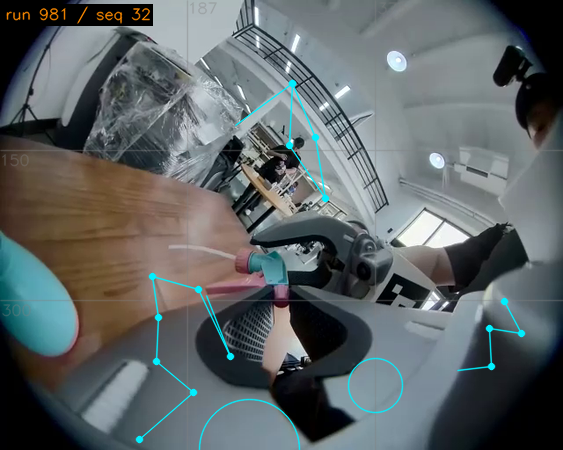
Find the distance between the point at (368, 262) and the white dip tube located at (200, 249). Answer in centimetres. 33.0 centimetres
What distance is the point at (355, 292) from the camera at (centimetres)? 11.7 centimetres
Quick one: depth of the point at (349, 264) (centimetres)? 12.3 centimetres
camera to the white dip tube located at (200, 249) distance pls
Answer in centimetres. 28.7 centimetres
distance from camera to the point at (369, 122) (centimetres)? 317.0 centimetres
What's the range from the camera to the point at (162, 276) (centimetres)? 17.3 centimetres
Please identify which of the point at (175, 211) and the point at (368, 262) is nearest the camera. The point at (368, 262)
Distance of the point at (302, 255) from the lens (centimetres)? 329.2 centimetres
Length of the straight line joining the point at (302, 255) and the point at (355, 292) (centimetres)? 330.4 centimetres
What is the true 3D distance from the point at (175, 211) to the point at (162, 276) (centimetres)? 18.1 centimetres
